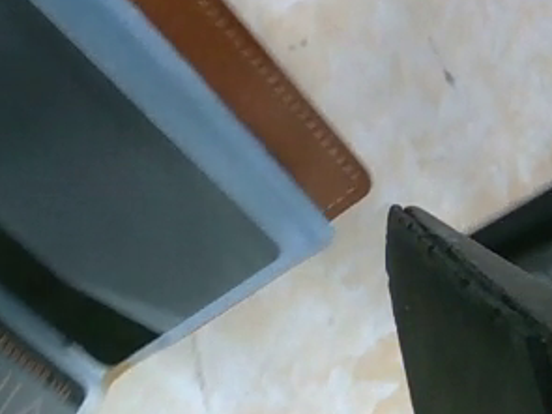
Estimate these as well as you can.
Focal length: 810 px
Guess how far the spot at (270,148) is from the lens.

17.2 centimetres.

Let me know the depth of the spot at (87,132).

15.6 centimetres.

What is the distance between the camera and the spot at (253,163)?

16.6 centimetres.

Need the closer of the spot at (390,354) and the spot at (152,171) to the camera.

The spot at (152,171).

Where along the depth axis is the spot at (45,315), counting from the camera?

18.0 centimetres.

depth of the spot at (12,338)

17.9 centimetres.

